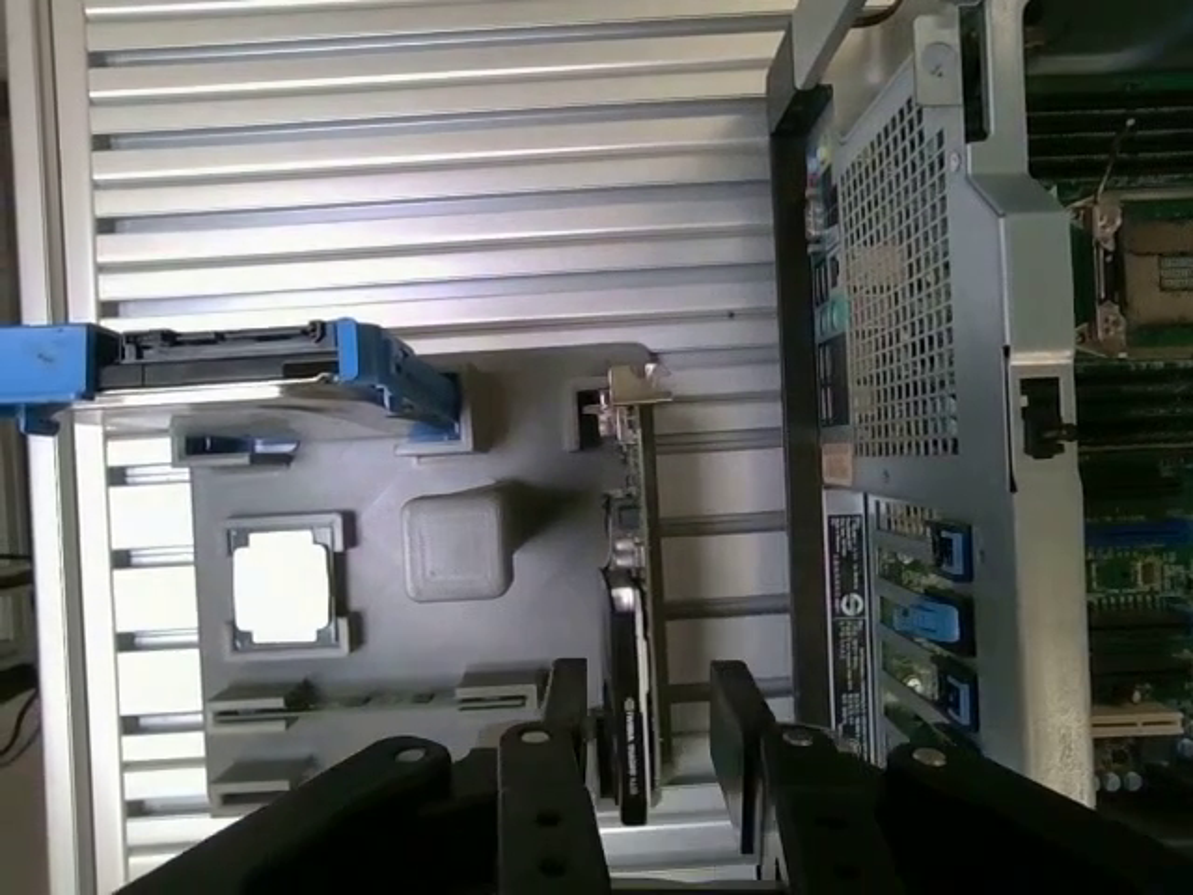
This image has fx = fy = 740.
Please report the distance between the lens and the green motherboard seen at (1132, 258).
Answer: 32.4cm.
